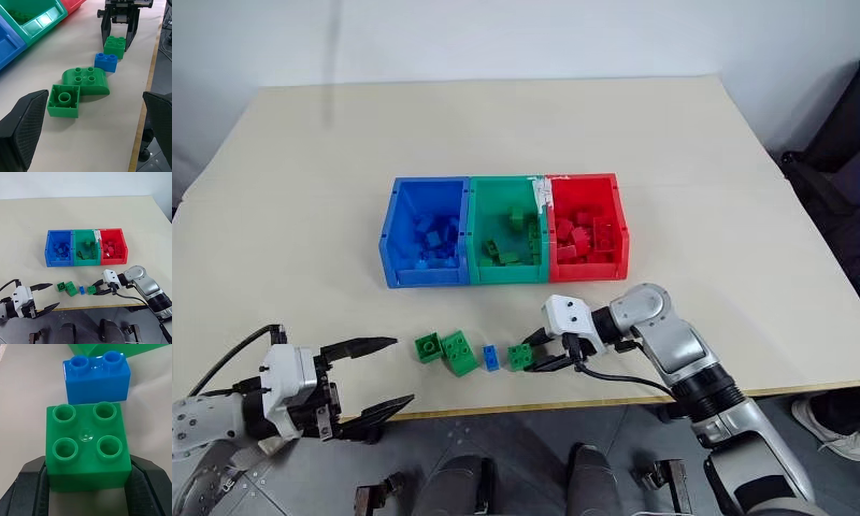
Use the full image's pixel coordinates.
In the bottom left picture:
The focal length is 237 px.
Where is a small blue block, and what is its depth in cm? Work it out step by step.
Location: (95, 376)
Opposite edges: (65, 381), (130, 374)
Apparent span = √((130 - 65)² + (381 - 374)²) = 65 px
Actual span ≈ 3.1 cm
Depth = focal length × actual span / apparent span = 237 × 3.1 / 65 = 11.3 cm
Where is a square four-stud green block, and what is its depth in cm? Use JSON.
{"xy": [87, 447], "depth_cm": 8.6}
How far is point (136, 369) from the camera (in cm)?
14.3
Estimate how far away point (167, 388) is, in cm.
13.4
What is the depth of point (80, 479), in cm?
8.7
